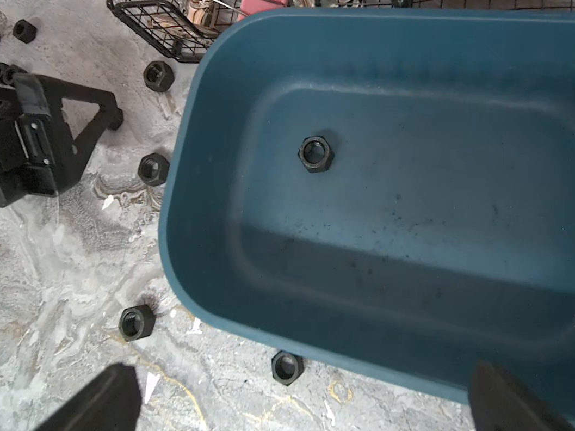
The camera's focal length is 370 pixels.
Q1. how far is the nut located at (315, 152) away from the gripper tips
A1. The nut located at (315, 152) lies roughly 17.1 cm from the fingertips.

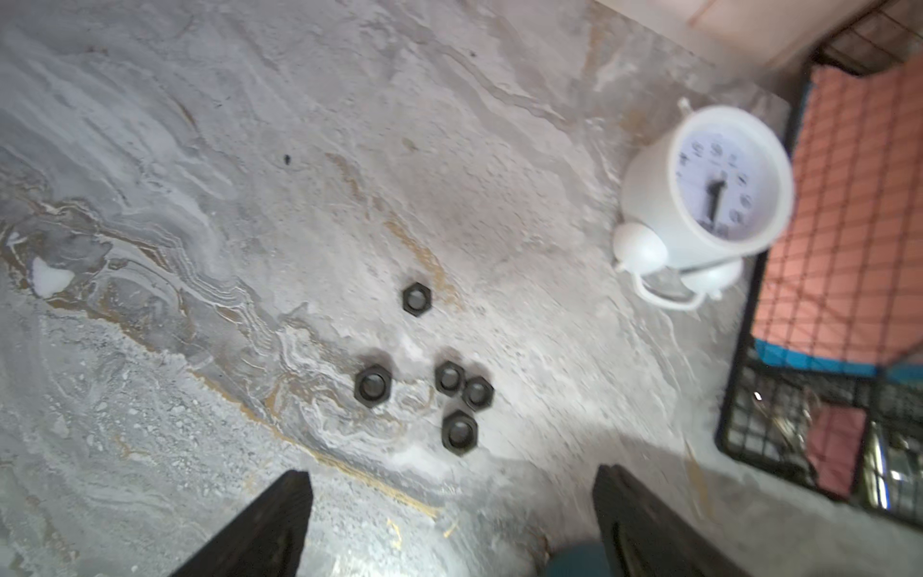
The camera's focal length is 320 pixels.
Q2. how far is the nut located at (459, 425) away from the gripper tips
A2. The nut located at (459, 425) lies roughly 10.2 cm from the fingertips.

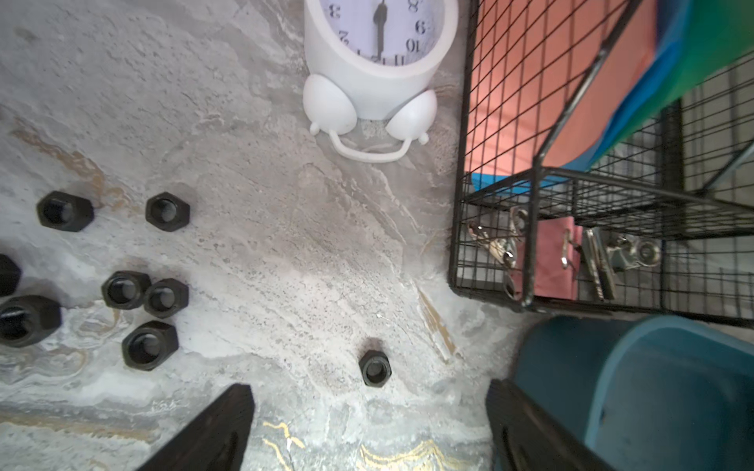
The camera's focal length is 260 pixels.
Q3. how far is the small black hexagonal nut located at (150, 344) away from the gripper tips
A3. The small black hexagonal nut located at (150, 344) lies roughly 13.0 cm from the fingertips.

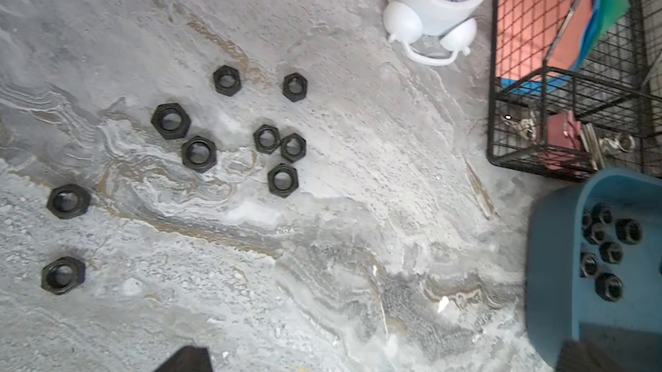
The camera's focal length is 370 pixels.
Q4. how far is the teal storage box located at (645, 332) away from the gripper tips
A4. The teal storage box located at (645, 332) lies roughly 36.3 cm from the fingertips.

